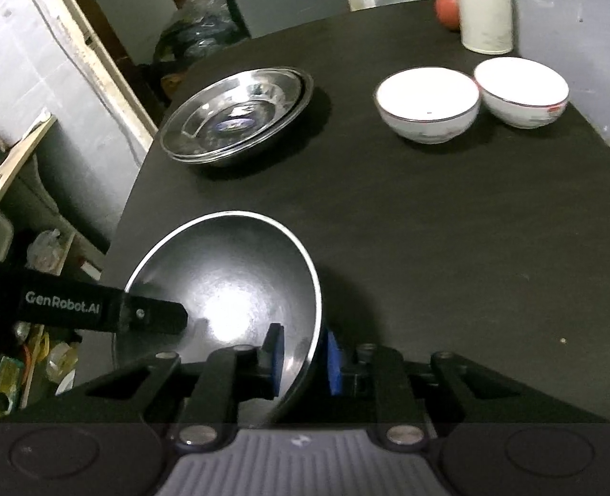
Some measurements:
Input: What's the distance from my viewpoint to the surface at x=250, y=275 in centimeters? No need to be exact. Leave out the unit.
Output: 19
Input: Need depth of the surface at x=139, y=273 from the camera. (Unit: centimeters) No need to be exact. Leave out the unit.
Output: 18
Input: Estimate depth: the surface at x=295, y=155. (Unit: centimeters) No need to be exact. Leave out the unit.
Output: 31
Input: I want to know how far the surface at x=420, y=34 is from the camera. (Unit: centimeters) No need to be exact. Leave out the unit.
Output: 40
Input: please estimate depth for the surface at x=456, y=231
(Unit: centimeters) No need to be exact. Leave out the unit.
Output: 21
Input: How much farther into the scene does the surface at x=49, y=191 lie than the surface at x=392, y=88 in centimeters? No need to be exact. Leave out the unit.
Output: 79
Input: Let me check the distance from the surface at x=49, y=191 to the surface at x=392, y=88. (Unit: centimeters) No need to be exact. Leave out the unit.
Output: 130
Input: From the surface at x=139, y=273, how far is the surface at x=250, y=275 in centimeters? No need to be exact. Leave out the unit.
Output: 6
